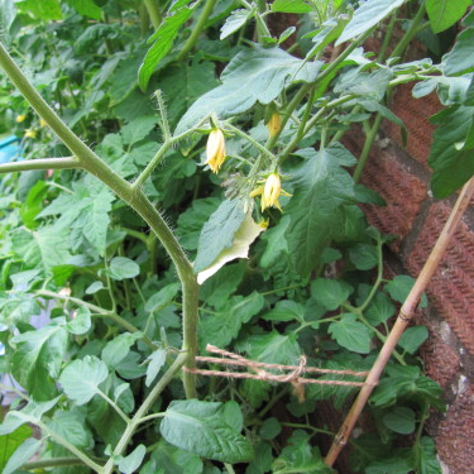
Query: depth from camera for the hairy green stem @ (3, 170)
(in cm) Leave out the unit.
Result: 48
